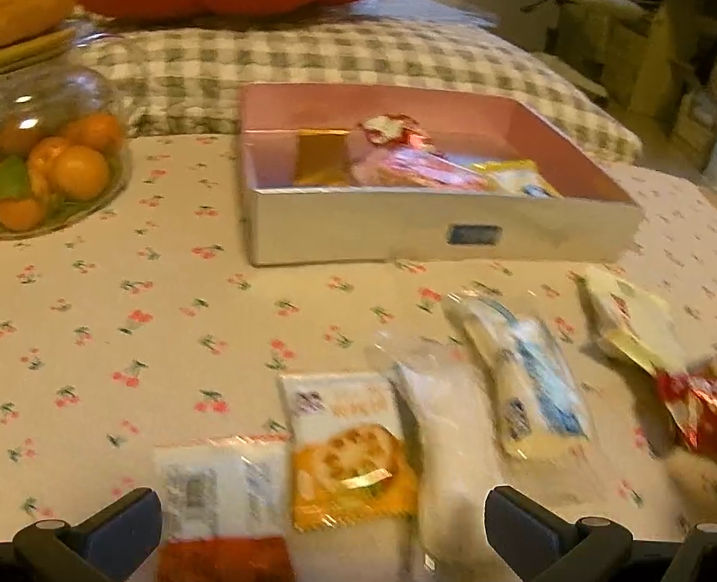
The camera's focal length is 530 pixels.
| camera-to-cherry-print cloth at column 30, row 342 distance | 23.0 centimetres |
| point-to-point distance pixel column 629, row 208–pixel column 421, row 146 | 15.9 centimetres |
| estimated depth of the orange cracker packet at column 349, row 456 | 18.7 centimetres |
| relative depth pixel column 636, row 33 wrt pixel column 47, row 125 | 165.2 centimetres |
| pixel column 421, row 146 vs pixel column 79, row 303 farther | pixel column 421, row 146 |
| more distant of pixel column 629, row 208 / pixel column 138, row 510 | pixel column 629, row 208 |
